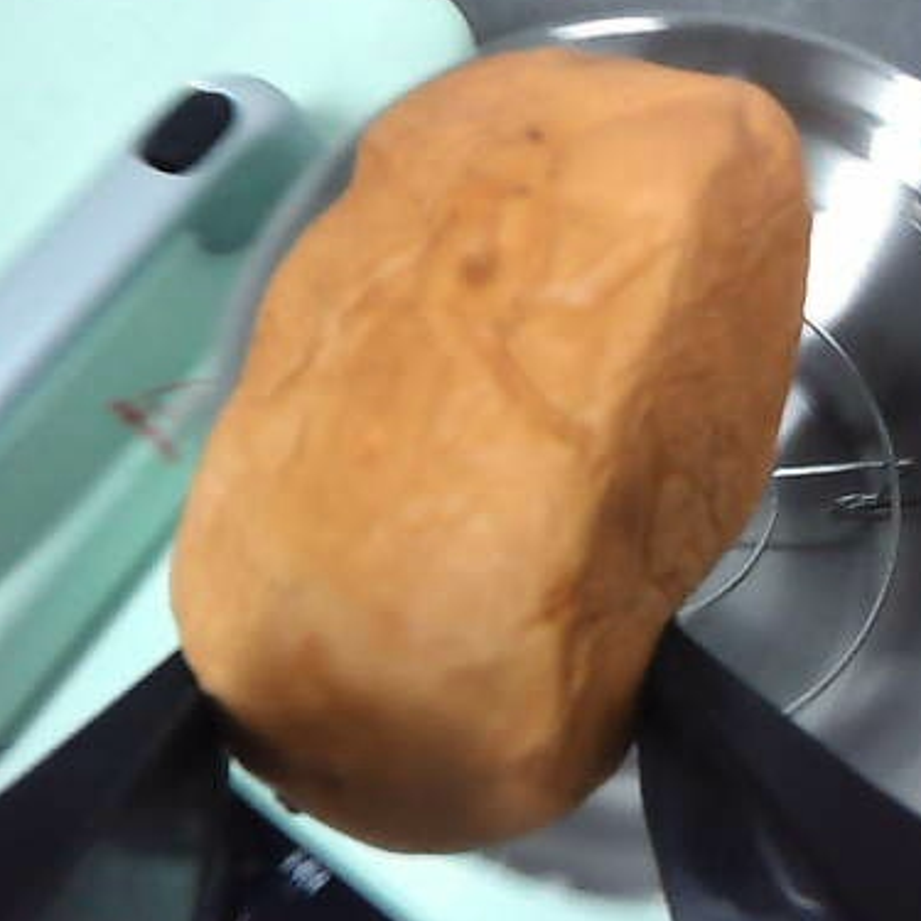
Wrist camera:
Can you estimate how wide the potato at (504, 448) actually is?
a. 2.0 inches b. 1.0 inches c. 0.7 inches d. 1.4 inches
a
